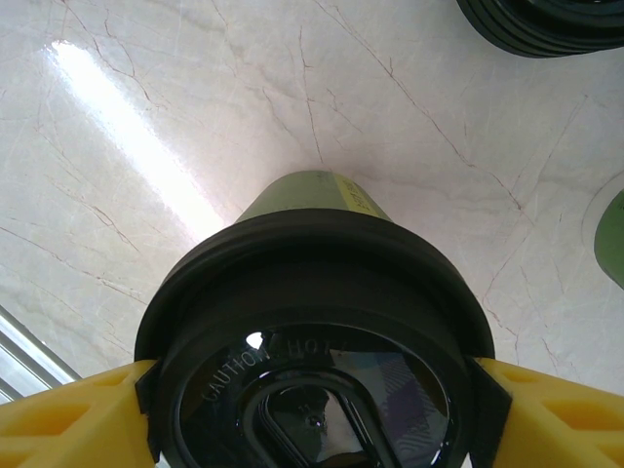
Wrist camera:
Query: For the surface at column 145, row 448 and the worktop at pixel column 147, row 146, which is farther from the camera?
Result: the worktop at pixel column 147, row 146
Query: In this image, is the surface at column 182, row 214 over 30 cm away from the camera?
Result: no
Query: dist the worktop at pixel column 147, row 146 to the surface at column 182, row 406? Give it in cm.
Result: 14.5 cm
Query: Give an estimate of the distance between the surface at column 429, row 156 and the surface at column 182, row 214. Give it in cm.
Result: 13.0 cm
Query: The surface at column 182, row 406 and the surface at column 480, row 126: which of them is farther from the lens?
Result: the surface at column 480, row 126
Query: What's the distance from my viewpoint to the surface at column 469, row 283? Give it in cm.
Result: 21.6 cm
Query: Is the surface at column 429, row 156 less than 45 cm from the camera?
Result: yes
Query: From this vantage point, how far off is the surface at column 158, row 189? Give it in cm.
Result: 19.8 cm
